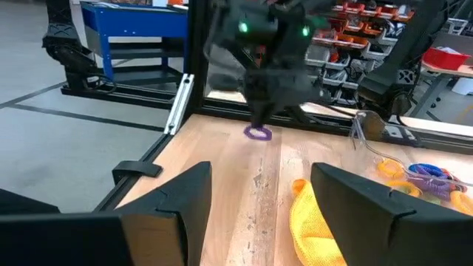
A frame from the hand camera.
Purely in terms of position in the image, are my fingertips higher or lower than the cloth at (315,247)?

higher

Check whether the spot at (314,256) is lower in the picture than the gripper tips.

yes

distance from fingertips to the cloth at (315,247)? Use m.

0.227 meters

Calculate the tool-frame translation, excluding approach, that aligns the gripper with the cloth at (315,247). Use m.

0.084 meters to the right, 0.172 meters down

